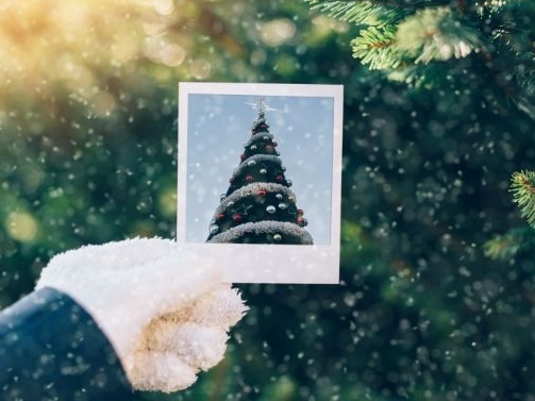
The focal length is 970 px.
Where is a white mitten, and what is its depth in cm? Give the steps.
Pixel: (151, 306)
Edges: (62, 253), (223, 349)
Span in pixels = √((223 - 62)² + (349 - 253)²) = 187 px
True span ≈ 8.6 cm
Distance = focal length · true span / span in pixels = 970 · 8.6 / 187 = 44.6 cm
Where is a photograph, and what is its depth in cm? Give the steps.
Pixel: (261, 168)
Edges: (241, 85), (284, 262)
Span in pixels = √((284 - 241)² + (262 - 85)²) = 182 px
True span ≈ 10.6 cm
Distance = focal length · true span / span in pixels = 970 · 10.6 / 182 = 56.5 cm
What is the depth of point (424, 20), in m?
0.41
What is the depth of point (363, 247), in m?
0.57
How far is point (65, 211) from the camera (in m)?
0.56
